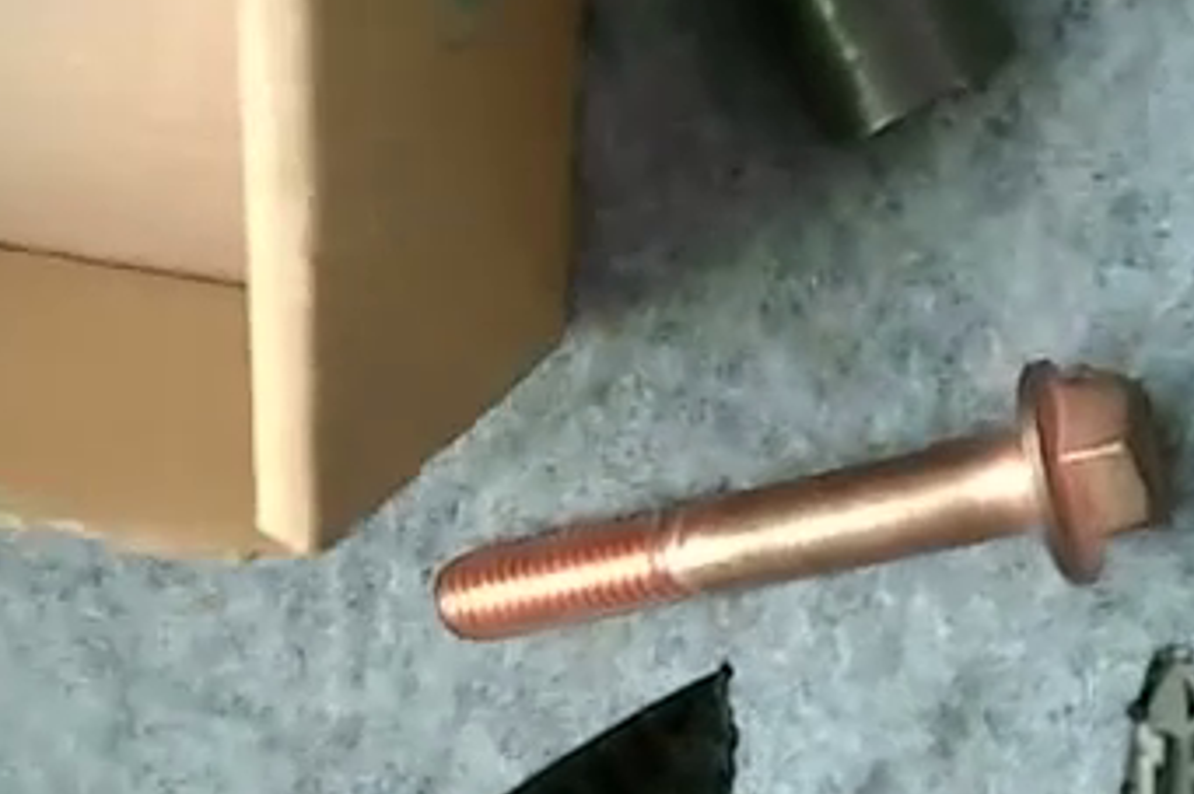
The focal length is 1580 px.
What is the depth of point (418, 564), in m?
0.171
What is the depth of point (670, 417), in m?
0.158
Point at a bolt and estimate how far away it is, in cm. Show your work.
Pixel: (779, 522)
Edge pixels: (567, 521), (1170, 460)
Span in pixels = √((1170 - 567)² + (521 - 460)²) = 606 px
Physical span ≈ 6.2 cm
Distance from the camera = focal length · physical span / span in pixels = 1580 · 6.2 / 606 = 16.2 cm
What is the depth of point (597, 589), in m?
0.160
